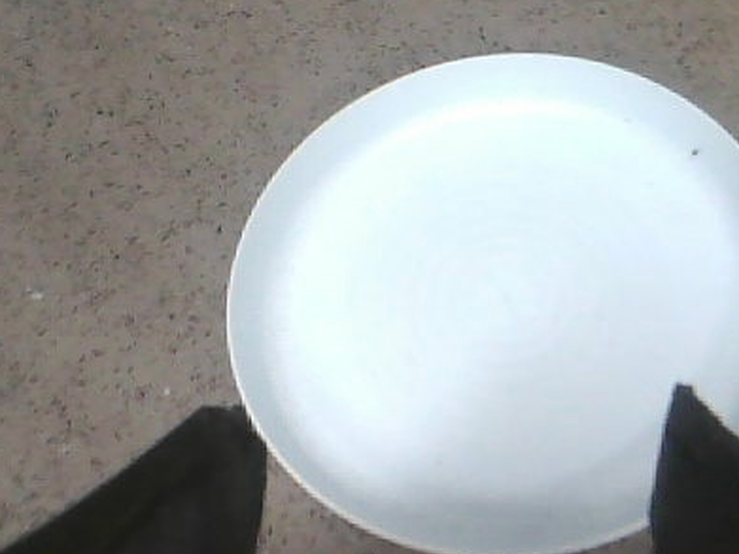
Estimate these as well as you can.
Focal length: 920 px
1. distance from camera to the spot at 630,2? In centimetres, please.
36.7
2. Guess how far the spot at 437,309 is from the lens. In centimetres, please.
31.6
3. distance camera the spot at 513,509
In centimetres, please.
27.7
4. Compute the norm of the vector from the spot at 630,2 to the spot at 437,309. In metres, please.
0.156
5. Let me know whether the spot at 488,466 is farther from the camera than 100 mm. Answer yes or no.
Yes.
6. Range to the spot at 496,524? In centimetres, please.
27.3
